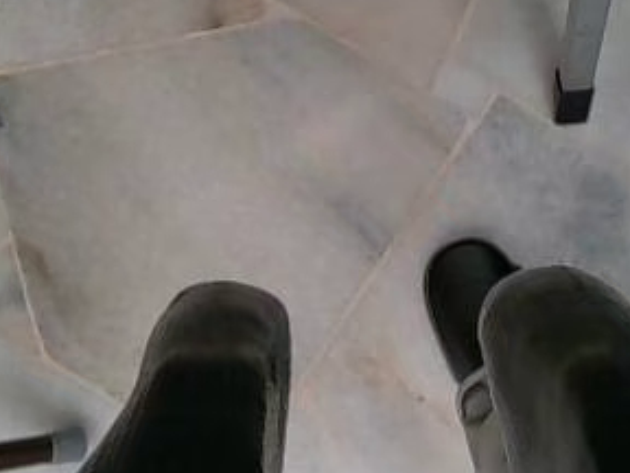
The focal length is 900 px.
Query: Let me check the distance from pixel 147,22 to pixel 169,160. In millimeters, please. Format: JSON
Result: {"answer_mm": 98}
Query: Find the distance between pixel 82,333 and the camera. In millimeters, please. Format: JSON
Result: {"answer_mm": 657}
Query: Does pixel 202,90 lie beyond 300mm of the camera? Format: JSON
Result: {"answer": true}
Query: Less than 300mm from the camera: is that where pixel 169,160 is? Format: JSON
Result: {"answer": false}
